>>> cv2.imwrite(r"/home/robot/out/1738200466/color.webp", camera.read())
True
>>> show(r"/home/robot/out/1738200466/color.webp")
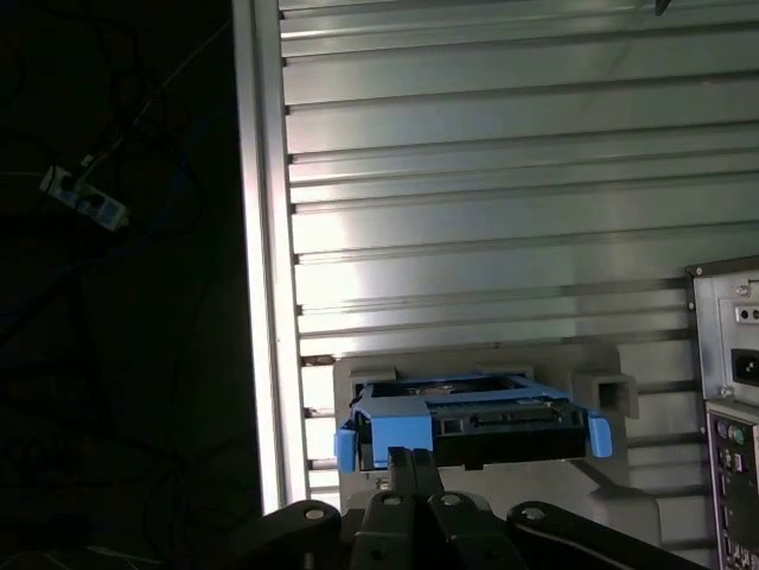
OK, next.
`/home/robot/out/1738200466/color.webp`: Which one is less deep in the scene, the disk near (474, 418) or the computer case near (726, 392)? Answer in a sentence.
The disk is closer to the camera.
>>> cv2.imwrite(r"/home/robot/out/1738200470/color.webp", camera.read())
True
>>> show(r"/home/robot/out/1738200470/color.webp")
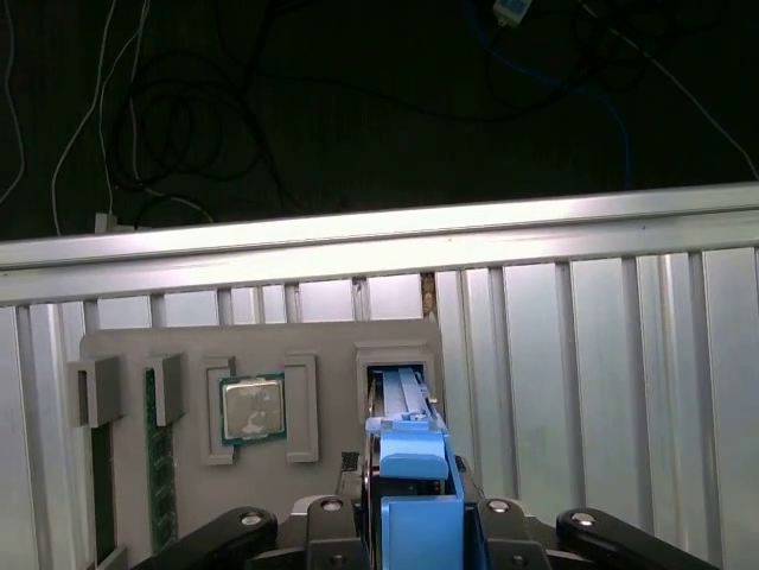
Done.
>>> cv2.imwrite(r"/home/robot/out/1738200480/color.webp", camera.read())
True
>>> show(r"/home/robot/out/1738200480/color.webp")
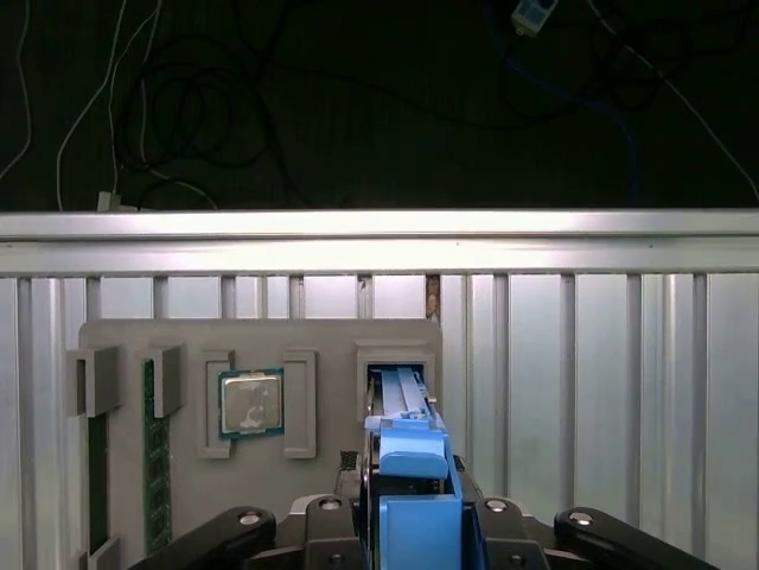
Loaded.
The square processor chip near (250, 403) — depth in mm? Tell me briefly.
255 mm or so.
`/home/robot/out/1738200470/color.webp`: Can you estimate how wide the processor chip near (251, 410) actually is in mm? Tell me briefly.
Close to 34 mm.
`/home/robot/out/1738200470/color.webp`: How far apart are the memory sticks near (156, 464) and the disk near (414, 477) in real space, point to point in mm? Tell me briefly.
About 187 mm.
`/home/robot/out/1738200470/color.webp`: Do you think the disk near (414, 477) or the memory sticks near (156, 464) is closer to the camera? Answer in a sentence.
The closer one is the disk.
